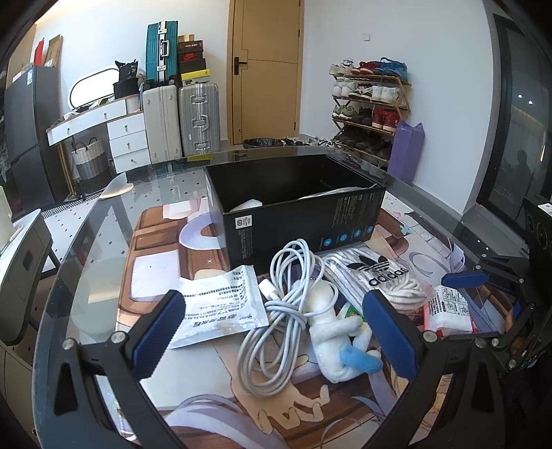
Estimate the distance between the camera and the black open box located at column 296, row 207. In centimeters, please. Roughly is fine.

17

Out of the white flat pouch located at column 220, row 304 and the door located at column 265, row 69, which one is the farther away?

door

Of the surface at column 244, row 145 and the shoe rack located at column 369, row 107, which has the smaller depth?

surface at column 244, row 145

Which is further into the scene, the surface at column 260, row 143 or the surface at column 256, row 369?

surface at column 260, row 143

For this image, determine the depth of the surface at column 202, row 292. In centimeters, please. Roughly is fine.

16

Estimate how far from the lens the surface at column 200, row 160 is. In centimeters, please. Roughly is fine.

51

